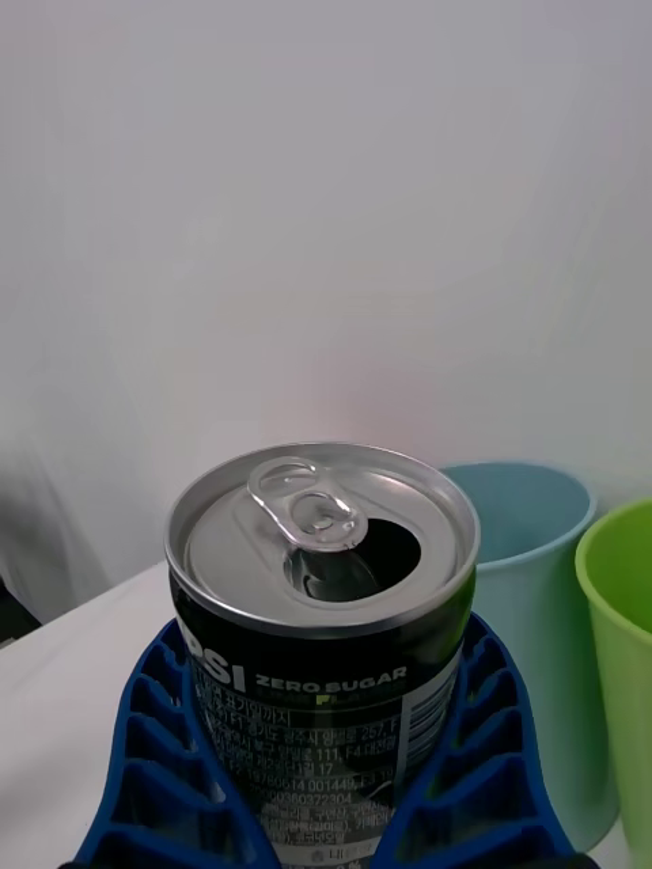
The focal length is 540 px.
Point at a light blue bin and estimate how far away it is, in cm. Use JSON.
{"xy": [529, 584], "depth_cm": 27.7}
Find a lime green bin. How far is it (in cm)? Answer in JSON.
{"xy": [614, 565], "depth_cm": 28.7}
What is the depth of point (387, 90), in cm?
38.6
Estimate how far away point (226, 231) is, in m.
0.566
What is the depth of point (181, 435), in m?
0.802
